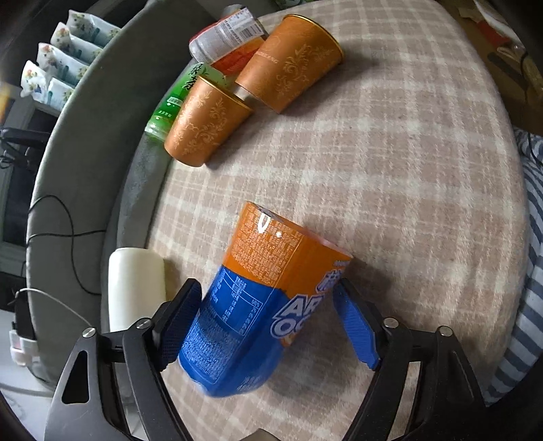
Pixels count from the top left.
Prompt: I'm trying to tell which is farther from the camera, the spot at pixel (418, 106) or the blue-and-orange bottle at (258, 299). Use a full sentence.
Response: In this photo, of the spot at pixel (418, 106) and the blue-and-orange bottle at (258, 299), the more distant one is the spot at pixel (418, 106).

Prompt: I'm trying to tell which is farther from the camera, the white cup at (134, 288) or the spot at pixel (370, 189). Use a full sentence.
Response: In this photo, of the white cup at (134, 288) and the spot at pixel (370, 189), the more distant one is the white cup at (134, 288).

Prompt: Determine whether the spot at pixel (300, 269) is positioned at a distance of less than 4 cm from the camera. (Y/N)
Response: N

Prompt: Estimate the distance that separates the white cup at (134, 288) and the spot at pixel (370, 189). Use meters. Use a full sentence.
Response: The actual distance between the white cup at (134, 288) and the spot at pixel (370, 189) is close to 0.230 m.

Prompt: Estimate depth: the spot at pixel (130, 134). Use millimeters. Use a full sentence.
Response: The z-distance from the camera to the spot at pixel (130, 134) is 256 mm.

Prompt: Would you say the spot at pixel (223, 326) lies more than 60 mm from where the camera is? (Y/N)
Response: Y

